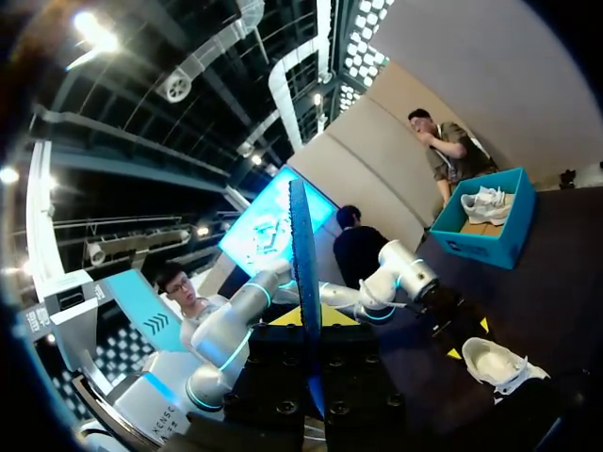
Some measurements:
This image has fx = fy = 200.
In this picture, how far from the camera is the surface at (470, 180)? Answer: Somewhere near 62.2 cm.
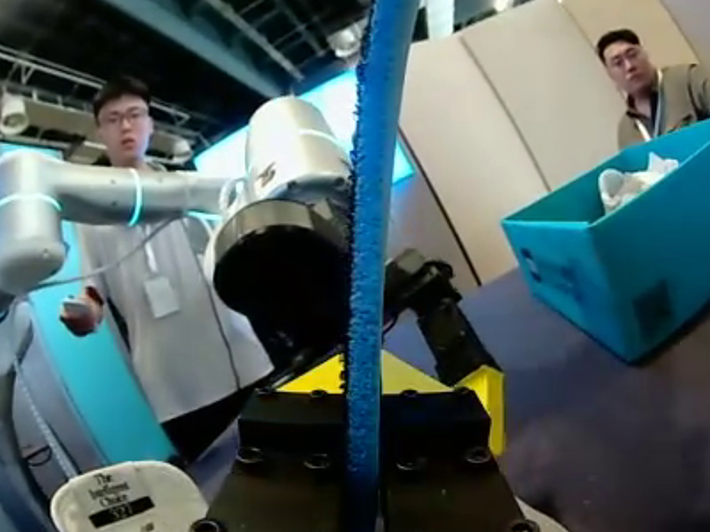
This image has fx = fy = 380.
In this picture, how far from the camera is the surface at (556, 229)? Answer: Somewhere near 33.2 cm.
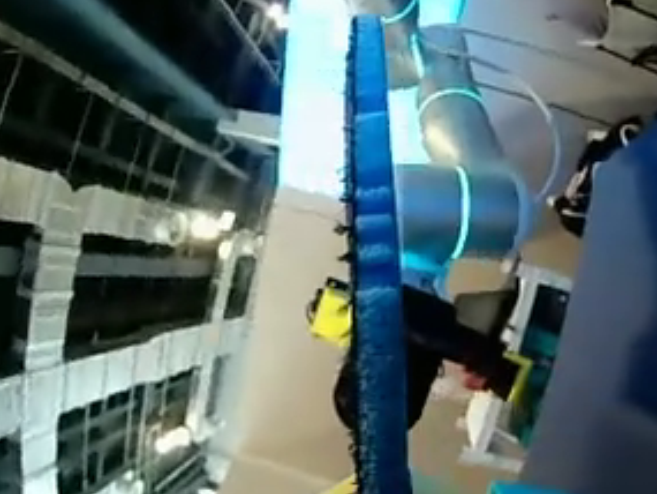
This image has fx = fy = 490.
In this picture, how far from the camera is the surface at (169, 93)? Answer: Somewhere near 603.4 cm.
